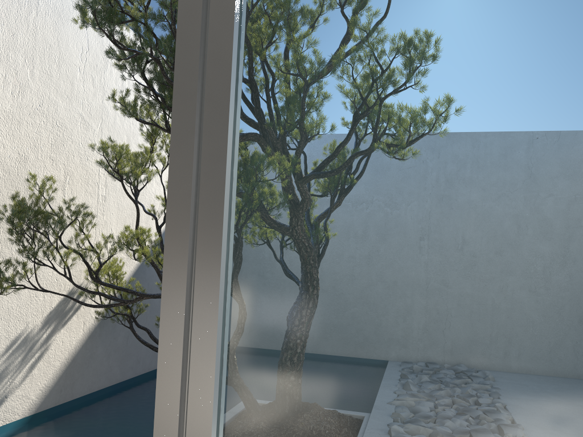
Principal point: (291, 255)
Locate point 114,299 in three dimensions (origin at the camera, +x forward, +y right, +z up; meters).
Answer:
(3.03, -1.07, -0.27)

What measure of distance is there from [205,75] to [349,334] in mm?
199

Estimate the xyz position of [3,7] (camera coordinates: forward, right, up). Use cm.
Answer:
(297, -170, 146)

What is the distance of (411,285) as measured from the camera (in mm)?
314

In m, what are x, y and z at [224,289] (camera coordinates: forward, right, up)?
(0.34, -0.05, -0.02)

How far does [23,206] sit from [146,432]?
159 cm

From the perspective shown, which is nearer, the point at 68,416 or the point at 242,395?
the point at 242,395

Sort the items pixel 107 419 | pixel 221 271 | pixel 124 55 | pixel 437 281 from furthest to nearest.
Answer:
pixel 107 419 > pixel 124 55 > pixel 221 271 > pixel 437 281

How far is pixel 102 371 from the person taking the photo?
408 cm

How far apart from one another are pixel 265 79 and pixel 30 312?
3.43 metres

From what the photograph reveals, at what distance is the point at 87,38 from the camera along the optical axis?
3717mm

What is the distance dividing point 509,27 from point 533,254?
5.4 inches

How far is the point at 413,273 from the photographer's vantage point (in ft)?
1.03

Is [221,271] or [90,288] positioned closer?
[221,271]

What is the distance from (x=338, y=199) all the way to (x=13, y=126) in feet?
11.0

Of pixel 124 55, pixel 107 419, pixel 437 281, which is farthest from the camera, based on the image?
pixel 107 419

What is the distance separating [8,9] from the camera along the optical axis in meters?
3.01

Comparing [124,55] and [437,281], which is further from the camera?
[124,55]

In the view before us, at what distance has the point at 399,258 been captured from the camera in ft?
1.04

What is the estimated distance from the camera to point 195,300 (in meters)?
0.34

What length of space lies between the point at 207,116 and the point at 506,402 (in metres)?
0.26

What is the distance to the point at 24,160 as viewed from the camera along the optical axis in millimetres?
3177

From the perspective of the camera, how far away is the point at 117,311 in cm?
363
